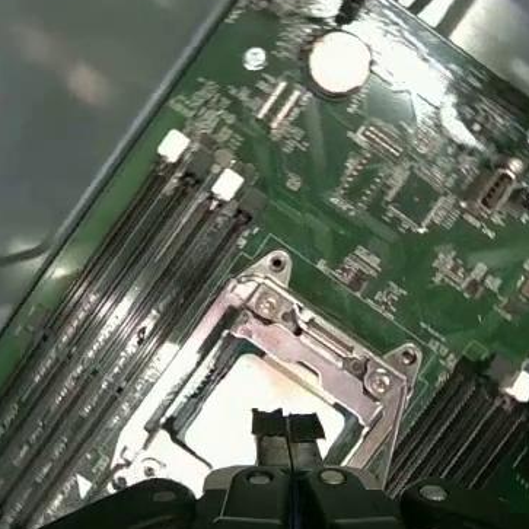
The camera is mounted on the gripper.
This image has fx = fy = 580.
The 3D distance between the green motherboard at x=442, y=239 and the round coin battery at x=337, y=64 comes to 2.8 inches.
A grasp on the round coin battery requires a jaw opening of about 0.8 inches.
